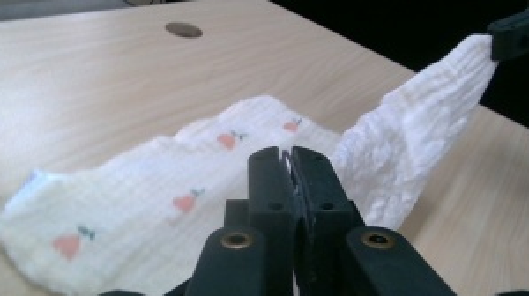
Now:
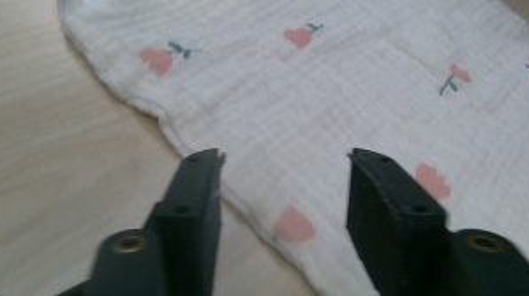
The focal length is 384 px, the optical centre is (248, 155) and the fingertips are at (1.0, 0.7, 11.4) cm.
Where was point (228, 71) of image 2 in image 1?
[126, 244]
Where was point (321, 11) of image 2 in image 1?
[203, 177]
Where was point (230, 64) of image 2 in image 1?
[128, 237]
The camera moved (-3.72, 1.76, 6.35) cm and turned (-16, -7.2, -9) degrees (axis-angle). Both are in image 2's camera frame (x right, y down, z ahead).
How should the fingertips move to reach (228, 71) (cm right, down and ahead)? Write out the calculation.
In image 1: (126, 244)
Lens distortion: small
With the camera's turn undone = (126, 244) rotated by (16, 7.2, 9) degrees = (176, 119)
Shift in x = 176 - 228 = -52 px
Pixels from centre = 176 - 248 = -72 px
Depth = (focal length · move right - pixels from centre · move ahead) / shift = (384 · (-3.72) - (-72) · 6.35) / (-52) = (-1428.48 - (-457.2)) / (-52) = -971.28 / (-52) = 18.7 cm
Right of the camera = (x - centre x) · depth / focal length = (228 - 248) · 18.7 / 384 = -1.0 cm
Down from the camera = (y - centre y) · depth / focal length = (71 - 155) · 18.7 / 384 = -4.1 cm
Offset = (right, down, depth) - fingertips = (-1.0, -4.1, 18.7) - (1.0, 0.7, 11.4) = (-2.0, -4.8, 7.3) cm
If I closed now, would that point be between the fingertips? no
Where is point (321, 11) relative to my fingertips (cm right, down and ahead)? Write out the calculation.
In image 1: (203, 177)
Lens distortion: small
With the camera's turn undone = (203, 177) rotated by (16, 7.2, 9) degrees = (257, 65)
Shift in x = 257 - 321 = -64 px
Pixels from centre = 257 - 248 = 9 px
Depth = (focal length · move right - pixels from centre · move ahead) / shift = (384 · (-3.72) - 9 · 6.35) / (-64) = (-1428.48 - 57.15) / (-64) = -1485.63 / (-64) = 23.2 cm
Right of the camera = (x - centre x) · depth / focal length = (321 - 248) · 23.2 / 384 = 4.4 cm
Down from the camera = (y - centre y) · depth / focal length = (11 - 155) · 23.2 / 384 = -8.7 cm
Offset = (right, down, depth) - fingertips = (4.4, -8.7, 23.2) - (1.0, 0.7, 11.4) = (3.4, -9.4, 11.8) cm
If I closed now, would that point be between the fingertips? no
